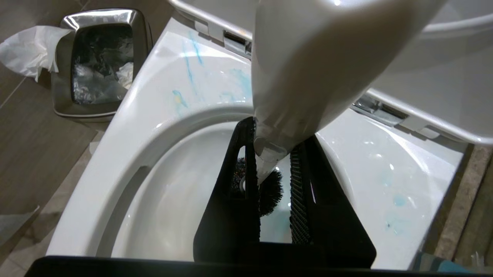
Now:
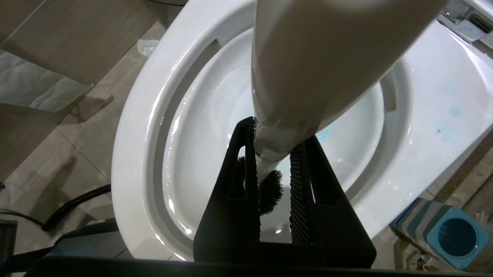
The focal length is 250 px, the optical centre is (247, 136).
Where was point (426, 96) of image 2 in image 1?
[366, 190]
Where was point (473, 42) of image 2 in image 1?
[394, 125]
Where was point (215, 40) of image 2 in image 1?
[139, 168]
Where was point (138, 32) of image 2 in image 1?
[88, 137]
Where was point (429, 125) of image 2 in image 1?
[377, 222]
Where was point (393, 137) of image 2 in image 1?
hidden
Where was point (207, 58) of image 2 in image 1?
[136, 186]
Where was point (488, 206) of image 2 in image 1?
[480, 241]
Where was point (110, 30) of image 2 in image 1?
[55, 144]
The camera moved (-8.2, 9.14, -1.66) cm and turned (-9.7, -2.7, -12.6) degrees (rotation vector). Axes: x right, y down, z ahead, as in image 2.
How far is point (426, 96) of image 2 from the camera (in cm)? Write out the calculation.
Match in image 1: (366, 190)
Lens distortion: small
Without the rotation = (366, 190) rotated by (9.7, 2.7, 12.6) degrees = (367, 173)
Disparity in y = 173 - 96 = 77 px
Pixels from centre = 173 - 136 = 37 px
Depth = (focal length * move down - pixels from centre * move ahead) / disparity = (250 * 9.14 - 37 * (-1.66)) / 77 = (2285 - (-61.42)) / 77 = 2346.42 / 77 = 30.5 cm
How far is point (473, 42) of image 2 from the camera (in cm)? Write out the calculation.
Match in image 1: (394, 125)
Lens distortion: small
Without the rotation = (394, 125) rotated by (9.7, 2.7, 12.6) degrees = (416, 117)
Disparity in y = 117 - 42 = 75 px
Pixels from centre = 117 - 136 = -19 px
Depth = (focal length * move down - pixels from centre * move ahead) / disparity = (250 * 9.14 - (-19) * (-1.66)) / 75 = (2285 - 31.54) / 75 = 2253.46 / 75 = 30.0 cm
